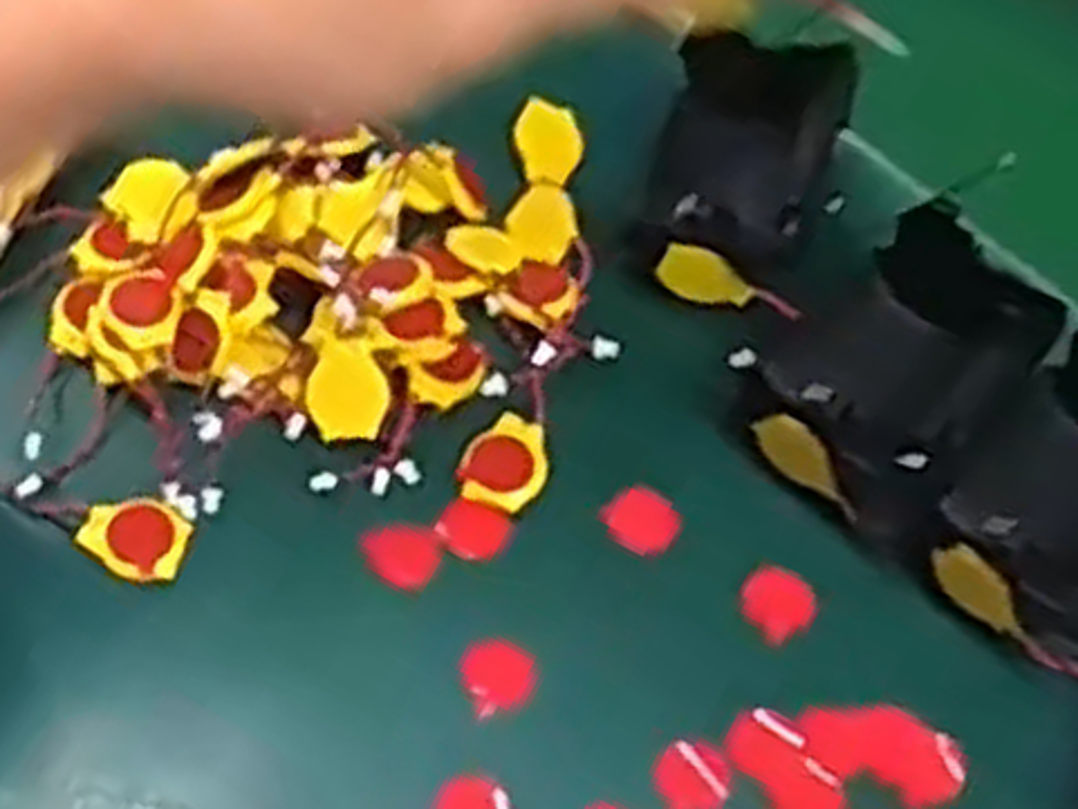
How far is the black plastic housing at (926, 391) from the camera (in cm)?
40.5
